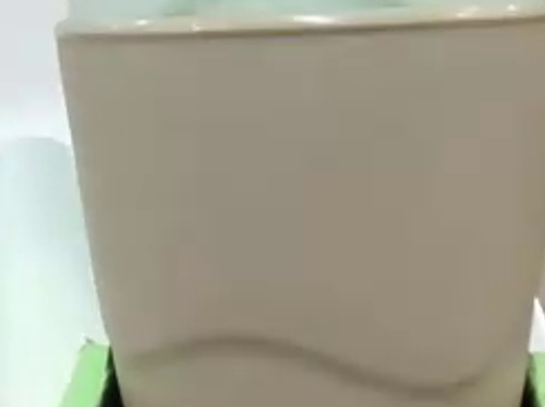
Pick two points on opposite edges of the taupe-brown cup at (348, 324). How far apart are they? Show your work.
Physical span ≈ 6.1 cm
Edges: (110, 331), (528, 320)
Span in pixels = √((528 − 110)² + (331 − 320)²) = 418 px
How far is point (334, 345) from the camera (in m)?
0.098
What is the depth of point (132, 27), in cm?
9.0
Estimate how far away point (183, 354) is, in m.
0.104
